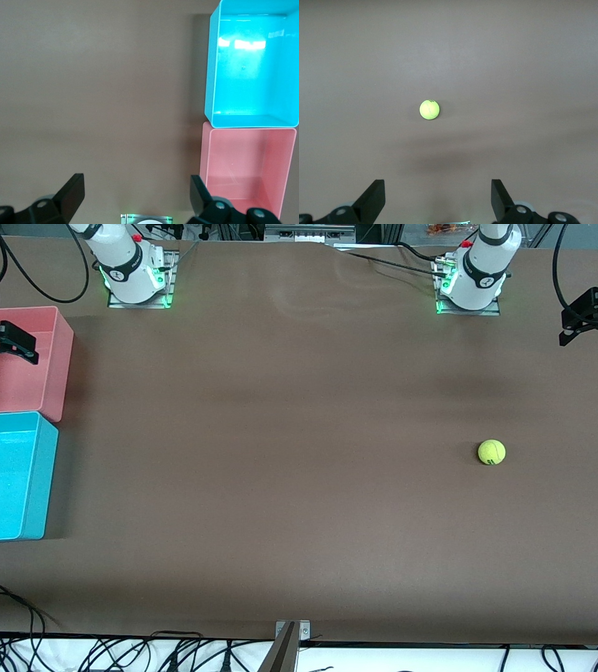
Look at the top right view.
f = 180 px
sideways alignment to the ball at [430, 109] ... 0.05 m left
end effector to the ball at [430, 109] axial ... 0.43 m
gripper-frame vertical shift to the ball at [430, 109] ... 0.04 m up
